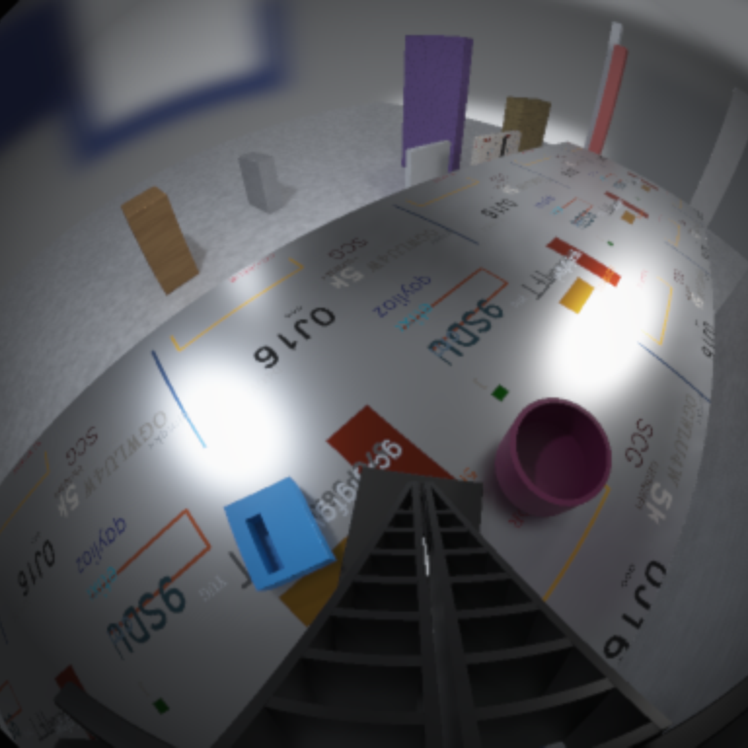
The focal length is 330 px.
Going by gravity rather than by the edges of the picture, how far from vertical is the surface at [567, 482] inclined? 90 degrees
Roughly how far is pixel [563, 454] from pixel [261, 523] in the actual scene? 0.229 m
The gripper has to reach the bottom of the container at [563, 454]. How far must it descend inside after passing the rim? 0.031 m
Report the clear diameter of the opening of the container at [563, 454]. 0.073 m
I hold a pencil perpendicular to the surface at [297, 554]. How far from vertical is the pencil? 0 degrees
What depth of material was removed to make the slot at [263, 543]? 0.016 m
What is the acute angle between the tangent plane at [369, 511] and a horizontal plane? 0 degrees
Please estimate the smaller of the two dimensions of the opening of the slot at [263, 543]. 0.012 m
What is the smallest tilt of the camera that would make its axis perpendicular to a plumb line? 55 degrees
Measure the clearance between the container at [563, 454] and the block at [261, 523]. 0.127 m
